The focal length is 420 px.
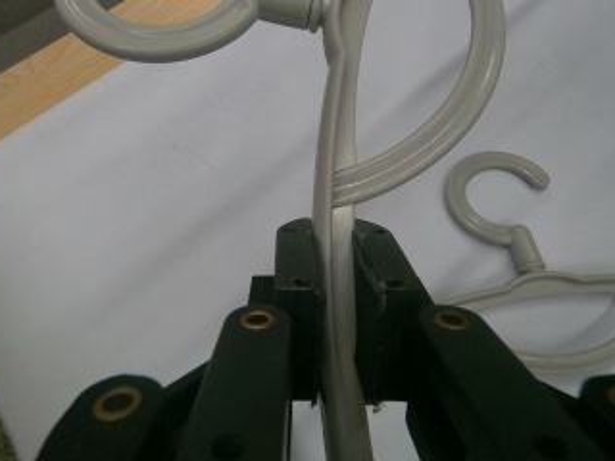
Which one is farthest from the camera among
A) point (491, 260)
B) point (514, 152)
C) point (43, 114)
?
point (43, 114)

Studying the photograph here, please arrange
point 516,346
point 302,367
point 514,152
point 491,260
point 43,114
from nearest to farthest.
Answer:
1. point 302,367
2. point 516,346
3. point 491,260
4. point 514,152
5. point 43,114

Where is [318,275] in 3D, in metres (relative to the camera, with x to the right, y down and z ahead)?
(0.002, 0.009, 0.085)

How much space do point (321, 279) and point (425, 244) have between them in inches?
6.52

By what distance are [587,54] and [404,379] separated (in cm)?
32.0

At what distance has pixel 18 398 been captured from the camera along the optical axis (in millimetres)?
214

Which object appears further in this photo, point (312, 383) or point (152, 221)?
point (152, 221)

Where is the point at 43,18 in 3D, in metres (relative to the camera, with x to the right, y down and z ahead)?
(-0.808, -0.649, 1.228)

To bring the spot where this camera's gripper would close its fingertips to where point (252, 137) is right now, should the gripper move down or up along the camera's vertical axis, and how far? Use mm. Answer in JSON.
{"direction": "up", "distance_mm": 70}

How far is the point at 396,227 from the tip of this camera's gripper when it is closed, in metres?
0.143

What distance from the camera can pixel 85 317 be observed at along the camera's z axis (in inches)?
9.11

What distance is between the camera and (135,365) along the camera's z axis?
0.219m

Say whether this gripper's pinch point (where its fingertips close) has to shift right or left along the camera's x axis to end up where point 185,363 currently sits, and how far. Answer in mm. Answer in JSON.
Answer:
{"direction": "left", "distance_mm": 70}

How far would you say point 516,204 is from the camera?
252 millimetres

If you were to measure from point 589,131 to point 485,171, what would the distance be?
75 millimetres

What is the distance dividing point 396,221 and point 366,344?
17.3cm

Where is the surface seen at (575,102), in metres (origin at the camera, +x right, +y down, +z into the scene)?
(0.177, -0.085, 0.283)

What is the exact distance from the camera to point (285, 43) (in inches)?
12.47

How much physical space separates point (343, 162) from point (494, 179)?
0.640 ft

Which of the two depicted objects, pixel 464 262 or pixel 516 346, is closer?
pixel 516 346

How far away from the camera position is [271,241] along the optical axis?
24.8 cm

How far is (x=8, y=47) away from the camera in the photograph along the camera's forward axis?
1.183m

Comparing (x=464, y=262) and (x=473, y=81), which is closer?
(x=473, y=81)

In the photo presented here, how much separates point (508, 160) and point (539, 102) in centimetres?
5.7

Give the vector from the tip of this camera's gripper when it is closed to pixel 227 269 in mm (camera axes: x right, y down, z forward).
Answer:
(-51, 15, 127)

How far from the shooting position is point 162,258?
245 millimetres

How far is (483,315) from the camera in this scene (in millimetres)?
225
